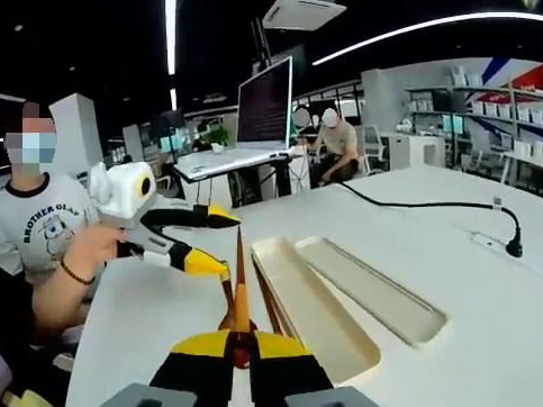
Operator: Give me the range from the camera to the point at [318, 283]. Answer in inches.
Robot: roughly 9.7 inches
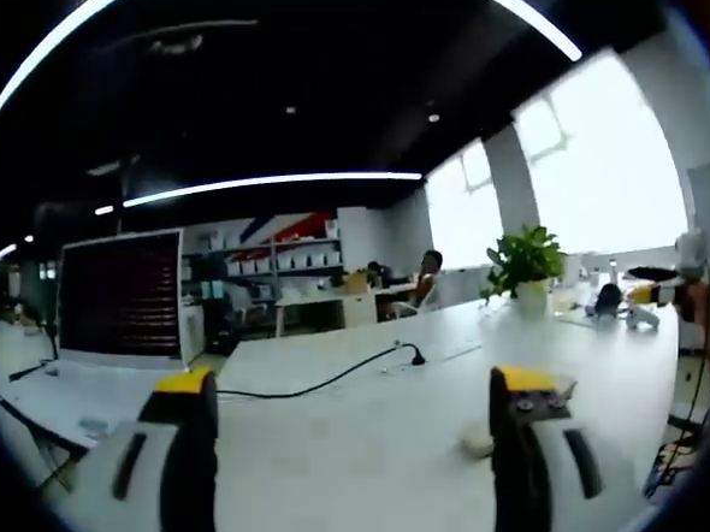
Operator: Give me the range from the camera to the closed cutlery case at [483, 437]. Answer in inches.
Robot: roughly 9.6 inches
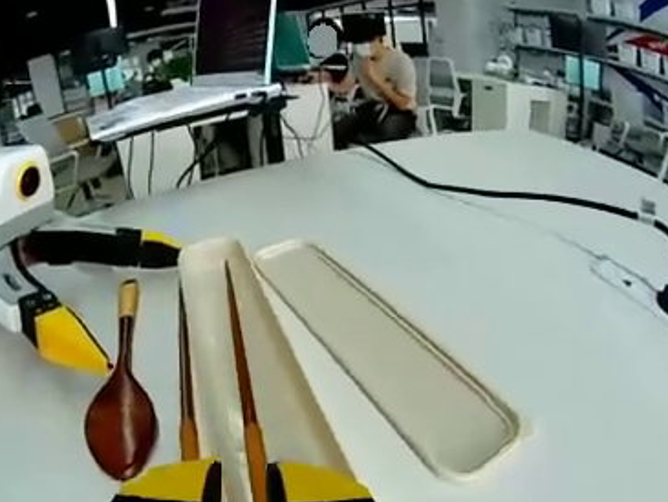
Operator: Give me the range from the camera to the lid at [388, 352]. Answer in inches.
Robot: roughly 8.9 inches
